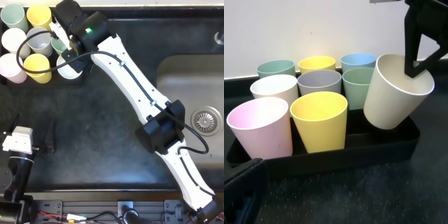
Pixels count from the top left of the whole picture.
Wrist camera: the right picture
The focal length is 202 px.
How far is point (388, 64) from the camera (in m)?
0.266
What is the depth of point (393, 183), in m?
0.262
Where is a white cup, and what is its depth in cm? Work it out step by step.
Location: (395, 93)
Opposite edges: (373, 72), (413, 110)
Size in the image = sqrt((413 - 373)^2 + (110 - 72)^2) = 55 px
True size ≈ 6.6 cm
Distance = focal length * true size / size in the image = 202 * 6.6 / 55 = 24.2 cm
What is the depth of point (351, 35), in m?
0.443
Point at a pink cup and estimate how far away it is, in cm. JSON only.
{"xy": [262, 127], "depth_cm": 23.1}
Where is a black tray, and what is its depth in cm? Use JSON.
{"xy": [344, 158], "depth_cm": 26.7}
